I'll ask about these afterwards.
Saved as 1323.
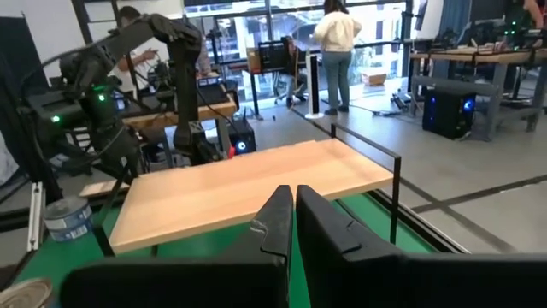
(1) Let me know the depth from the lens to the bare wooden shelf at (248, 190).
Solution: approximately 0.42 m
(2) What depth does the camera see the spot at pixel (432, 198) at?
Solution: approximately 1.85 m
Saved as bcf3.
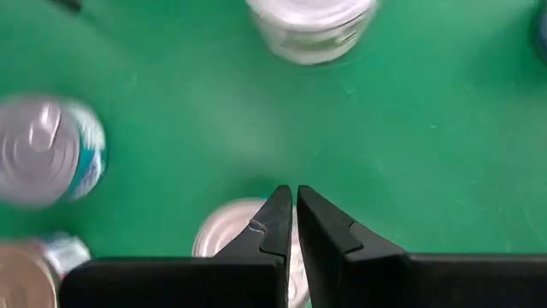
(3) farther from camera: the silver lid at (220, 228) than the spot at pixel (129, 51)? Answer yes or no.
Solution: no
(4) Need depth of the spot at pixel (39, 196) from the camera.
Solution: approximately 0.22 m
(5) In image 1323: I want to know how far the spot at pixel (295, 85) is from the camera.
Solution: approximately 3.84 m
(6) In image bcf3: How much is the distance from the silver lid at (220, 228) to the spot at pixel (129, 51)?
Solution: approximately 0.18 m
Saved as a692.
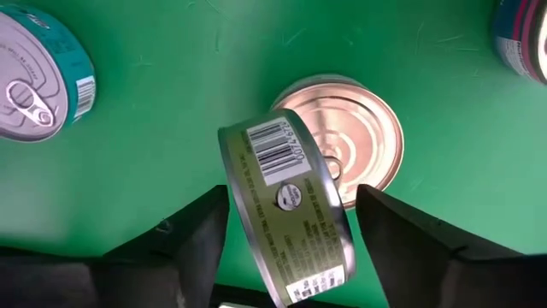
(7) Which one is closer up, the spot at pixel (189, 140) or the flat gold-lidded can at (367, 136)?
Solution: the flat gold-lidded can at (367, 136)
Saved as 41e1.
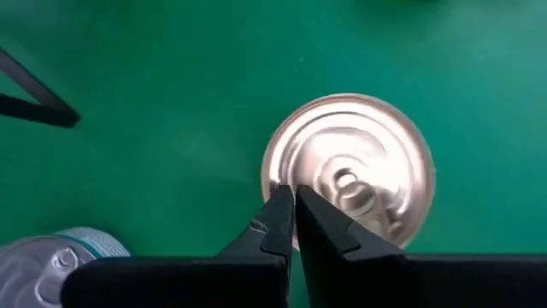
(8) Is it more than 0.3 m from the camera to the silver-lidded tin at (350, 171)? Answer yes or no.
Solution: no
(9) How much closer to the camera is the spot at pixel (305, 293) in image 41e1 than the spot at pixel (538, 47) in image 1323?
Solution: 2.20 m
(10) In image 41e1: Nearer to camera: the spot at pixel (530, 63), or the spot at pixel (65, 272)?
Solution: the spot at pixel (65, 272)
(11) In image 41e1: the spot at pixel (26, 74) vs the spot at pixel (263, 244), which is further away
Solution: the spot at pixel (26, 74)
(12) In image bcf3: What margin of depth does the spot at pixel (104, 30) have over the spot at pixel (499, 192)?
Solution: approximately 0.04 m
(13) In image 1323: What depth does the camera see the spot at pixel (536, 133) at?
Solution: approximately 2.57 m
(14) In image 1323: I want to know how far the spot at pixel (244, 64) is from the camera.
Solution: approximately 3.69 m
